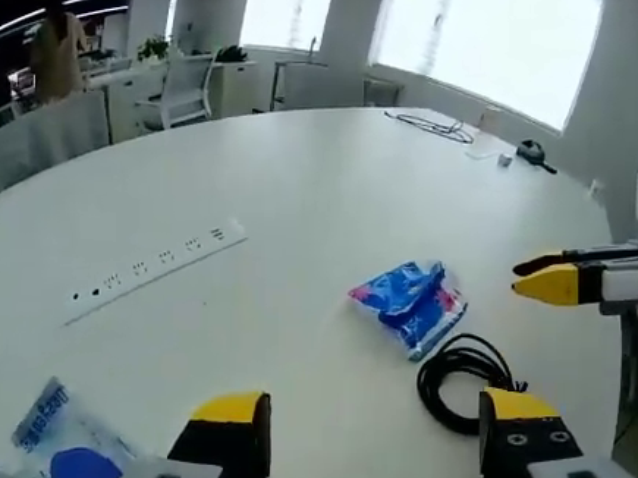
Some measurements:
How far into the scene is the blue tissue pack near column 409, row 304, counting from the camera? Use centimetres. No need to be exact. 33 centimetres
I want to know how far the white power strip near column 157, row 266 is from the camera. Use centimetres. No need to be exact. 37 centimetres
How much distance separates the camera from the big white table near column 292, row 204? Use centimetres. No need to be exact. 53 centimetres
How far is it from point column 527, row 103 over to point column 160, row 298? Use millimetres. 2335 millimetres
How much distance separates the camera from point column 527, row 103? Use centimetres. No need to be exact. 166 centimetres
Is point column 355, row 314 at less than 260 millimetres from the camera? no
